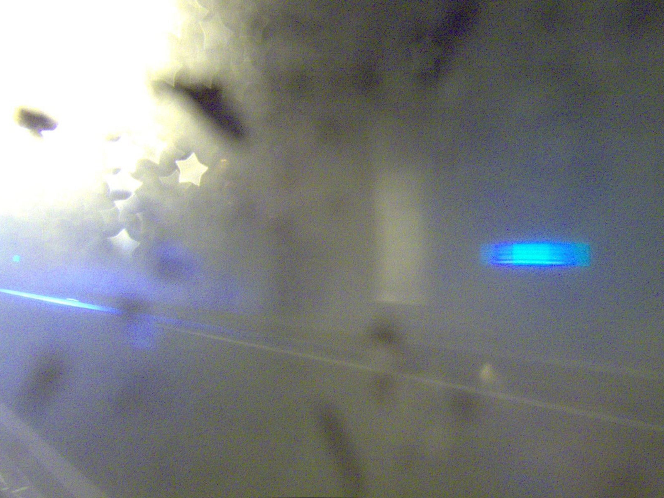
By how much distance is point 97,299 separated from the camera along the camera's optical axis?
45.9ft

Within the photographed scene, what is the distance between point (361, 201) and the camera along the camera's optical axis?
24.5 ft

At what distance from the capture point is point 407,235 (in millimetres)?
6898

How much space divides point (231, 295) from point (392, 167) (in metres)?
4.86

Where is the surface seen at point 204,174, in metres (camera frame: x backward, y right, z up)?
(-10.25, -3.20, 1.81)

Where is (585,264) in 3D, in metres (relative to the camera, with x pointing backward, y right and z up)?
(-5.29, 3.15, -0.19)

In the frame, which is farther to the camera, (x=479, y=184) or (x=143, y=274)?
(x=143, y=274)

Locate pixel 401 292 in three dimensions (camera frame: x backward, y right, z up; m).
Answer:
(-6.85, 1.13, -0.70)

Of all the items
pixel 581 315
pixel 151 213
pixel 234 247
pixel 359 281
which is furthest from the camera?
pixel 151 213

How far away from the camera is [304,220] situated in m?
8.34

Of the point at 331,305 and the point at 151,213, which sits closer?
the point at 331,305

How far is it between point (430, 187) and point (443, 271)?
4.26ft

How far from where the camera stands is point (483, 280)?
240 inches

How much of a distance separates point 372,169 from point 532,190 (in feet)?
8.44

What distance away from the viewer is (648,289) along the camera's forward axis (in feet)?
16.0

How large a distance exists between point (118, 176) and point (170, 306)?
4778 millimetres

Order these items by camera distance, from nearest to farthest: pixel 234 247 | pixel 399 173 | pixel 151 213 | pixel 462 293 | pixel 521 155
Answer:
pixel 521 155 → pixel 462 293 → pixel 399 173 → pixel 234 247 → pixel 151 213

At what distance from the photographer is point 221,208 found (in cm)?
1002

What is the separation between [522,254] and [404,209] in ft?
6.38

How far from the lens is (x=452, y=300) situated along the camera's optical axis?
6346 millimetres

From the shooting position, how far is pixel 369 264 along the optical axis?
7.34m

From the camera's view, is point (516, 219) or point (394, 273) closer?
point (516, 219)

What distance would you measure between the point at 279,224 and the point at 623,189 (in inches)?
233
